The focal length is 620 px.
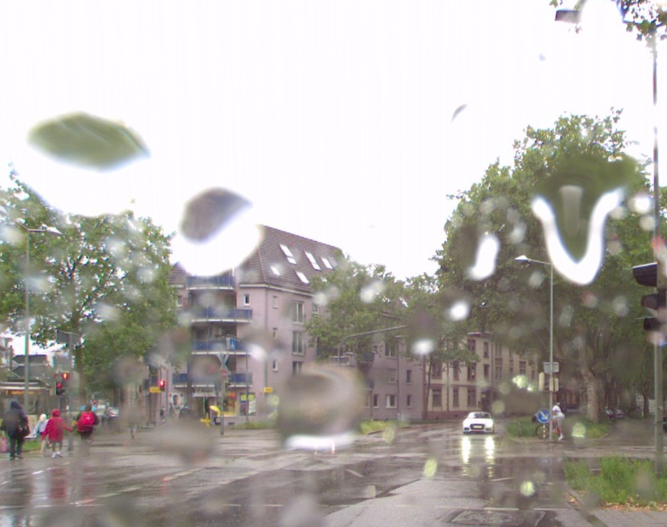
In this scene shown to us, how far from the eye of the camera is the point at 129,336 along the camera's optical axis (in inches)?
1450

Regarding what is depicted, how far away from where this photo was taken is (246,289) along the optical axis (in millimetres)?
56691

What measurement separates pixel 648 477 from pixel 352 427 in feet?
88.7

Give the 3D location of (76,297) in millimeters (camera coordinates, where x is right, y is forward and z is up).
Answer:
(-16907, 46735, -2676)

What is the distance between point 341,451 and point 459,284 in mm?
11801

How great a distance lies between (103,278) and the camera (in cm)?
3851

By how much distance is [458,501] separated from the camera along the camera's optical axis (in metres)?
8.88

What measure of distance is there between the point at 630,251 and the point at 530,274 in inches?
1160

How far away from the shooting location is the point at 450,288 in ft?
114

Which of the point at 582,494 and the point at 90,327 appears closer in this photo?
the point at 582,494

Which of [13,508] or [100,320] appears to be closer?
[13,508]

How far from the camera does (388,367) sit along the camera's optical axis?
220ft

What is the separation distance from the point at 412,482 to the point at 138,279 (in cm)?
3089

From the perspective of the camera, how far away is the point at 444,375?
74.6m

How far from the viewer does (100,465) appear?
16.5m

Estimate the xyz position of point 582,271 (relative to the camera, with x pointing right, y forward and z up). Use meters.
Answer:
(13.87, 33.36, -0.25)

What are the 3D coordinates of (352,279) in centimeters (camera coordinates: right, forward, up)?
(190, 5597, -150)

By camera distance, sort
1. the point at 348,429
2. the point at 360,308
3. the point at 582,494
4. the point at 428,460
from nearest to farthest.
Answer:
the point at 582,494
the point at 428,460
the point at 348,429
the point at 360,308

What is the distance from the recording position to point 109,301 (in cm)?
3828

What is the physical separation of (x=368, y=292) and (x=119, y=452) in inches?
1350

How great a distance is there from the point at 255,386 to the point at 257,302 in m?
7.19

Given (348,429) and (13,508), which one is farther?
(348,429)

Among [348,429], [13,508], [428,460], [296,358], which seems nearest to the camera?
[428,460]
